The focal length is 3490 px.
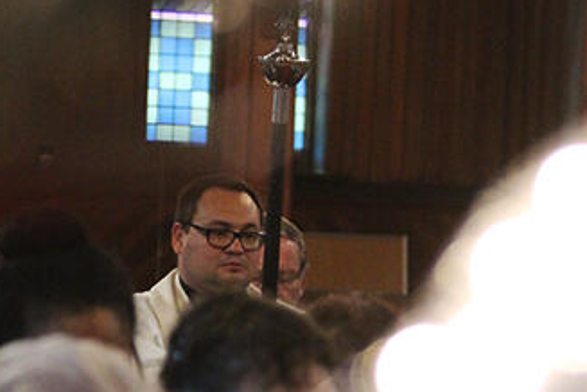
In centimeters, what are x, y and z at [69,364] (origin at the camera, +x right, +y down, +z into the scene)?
(-18, 14, 282)

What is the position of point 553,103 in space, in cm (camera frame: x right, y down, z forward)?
(174, -62, 2332)

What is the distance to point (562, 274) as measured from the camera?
1.62m

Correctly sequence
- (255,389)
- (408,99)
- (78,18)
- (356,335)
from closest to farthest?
1. (78,18)
2. (255,389)
3. (356,335)
4. (408,99)

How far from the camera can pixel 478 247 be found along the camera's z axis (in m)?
1.77

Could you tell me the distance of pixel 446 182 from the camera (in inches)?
906

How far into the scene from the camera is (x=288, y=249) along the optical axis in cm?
1007

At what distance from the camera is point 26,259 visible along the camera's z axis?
13.9 feet

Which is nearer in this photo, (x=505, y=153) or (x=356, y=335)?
(x=356, y=335)

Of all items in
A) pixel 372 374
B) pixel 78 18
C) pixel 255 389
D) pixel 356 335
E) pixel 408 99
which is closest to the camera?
pixel 78 18

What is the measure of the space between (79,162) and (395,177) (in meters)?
21.4

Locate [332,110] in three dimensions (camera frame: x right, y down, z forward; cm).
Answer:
(26, -56, 2284)

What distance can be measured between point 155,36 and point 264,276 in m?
8.17

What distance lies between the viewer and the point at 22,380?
281cm

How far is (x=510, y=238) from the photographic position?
1754 mm

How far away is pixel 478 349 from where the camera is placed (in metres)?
1.55

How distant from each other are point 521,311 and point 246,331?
283 centimetres

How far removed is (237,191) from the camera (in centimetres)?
952

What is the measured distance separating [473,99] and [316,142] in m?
1.27

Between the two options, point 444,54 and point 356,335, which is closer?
point 356,335

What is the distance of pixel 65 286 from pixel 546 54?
19049 millimetres

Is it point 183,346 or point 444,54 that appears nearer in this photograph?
point 183,346

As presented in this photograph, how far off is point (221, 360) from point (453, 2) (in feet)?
62.7
